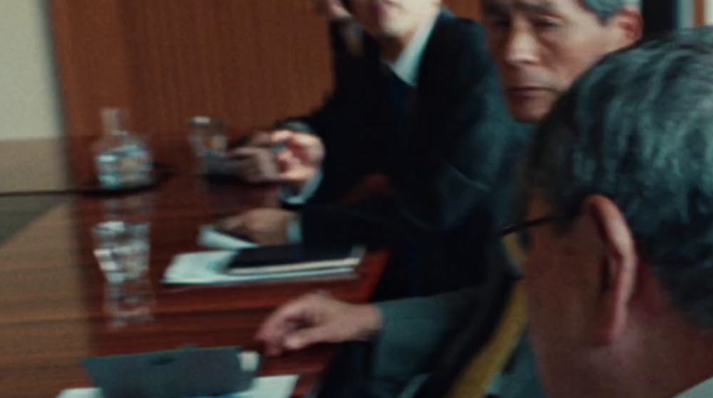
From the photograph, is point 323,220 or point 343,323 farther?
point 323,220

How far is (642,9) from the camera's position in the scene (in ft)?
8.61

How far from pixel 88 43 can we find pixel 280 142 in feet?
9.42

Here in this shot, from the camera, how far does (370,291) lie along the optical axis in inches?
75.1

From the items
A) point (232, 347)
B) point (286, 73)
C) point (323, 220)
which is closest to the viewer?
point (232, 347)

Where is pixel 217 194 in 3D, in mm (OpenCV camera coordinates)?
(-274, -9, 2630)

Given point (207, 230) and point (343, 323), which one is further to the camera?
point (207, 230)

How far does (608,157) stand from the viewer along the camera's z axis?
0.83 metres

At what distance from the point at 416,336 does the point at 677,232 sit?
44.3 inches

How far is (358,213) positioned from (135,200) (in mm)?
661

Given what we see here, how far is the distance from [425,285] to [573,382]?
132cm

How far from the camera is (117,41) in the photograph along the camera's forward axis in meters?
5.39

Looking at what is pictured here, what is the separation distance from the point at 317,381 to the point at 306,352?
10 cm

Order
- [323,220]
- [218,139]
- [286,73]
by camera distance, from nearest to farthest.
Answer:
[323,220] → [218,139] → [286,73]

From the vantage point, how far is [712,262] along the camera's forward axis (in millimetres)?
826

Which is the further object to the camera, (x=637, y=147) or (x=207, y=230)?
(x=207, y=230)

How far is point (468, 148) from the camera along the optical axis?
2169mm

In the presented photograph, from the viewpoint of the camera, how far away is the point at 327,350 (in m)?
1.66

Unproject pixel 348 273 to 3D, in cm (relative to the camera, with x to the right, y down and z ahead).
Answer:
(-1, 11, 197)

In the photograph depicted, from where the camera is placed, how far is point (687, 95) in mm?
814

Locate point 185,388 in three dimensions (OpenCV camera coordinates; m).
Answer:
(-0.19, 0.21, 1.44)

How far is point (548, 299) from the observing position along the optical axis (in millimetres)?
913

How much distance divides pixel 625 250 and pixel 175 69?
184 inches
